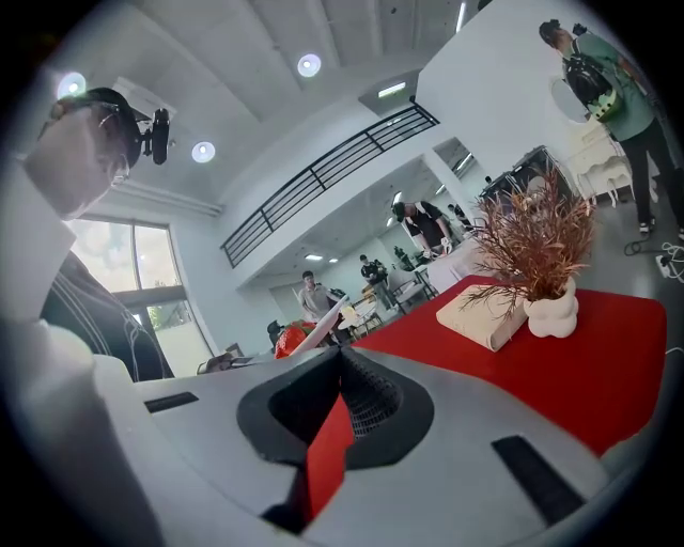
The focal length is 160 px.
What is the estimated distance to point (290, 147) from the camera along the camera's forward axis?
3250 mm

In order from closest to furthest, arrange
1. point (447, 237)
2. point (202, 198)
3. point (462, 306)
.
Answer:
point (462, 306) → point (447, 237) → point (202, 198)

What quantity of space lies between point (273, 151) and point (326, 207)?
225.4 cm

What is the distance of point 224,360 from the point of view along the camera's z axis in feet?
0.739

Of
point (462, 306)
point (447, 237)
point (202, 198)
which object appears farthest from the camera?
point (202, 198)

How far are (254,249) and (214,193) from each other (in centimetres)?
228.0

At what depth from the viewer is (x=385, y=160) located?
2778 millimetres

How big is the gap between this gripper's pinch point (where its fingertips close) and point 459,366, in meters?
0.324

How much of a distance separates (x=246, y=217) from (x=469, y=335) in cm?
445.1

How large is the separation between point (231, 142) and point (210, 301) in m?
3.727

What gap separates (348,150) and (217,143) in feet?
10.249

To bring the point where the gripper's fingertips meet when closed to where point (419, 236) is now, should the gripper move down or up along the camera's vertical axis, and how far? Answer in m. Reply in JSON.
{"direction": "up", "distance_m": 0.493}

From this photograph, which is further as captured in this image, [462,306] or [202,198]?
[202,198]

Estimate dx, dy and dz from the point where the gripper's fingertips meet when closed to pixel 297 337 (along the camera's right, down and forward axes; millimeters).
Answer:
(-44, 25, 70)

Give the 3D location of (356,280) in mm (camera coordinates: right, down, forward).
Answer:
(525, 377, 5810)

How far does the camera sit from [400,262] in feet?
18.375

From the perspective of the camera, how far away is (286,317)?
15.284 feet

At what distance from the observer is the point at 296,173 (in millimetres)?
3272

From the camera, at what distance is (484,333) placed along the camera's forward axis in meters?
0.241

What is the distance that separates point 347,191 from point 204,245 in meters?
3.619

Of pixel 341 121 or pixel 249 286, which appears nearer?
pixel 341 121

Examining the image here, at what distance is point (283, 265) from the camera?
474.7cm

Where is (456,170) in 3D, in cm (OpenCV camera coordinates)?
(379.9, -329.9, 417.1)

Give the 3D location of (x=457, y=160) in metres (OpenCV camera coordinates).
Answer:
(3.674, -3.466, 3.879)

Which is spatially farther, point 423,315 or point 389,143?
point 389,143

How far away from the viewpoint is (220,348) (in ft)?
8.118

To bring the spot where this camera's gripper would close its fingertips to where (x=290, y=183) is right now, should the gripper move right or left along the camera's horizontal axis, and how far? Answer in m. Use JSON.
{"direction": "left", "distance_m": 1.158}
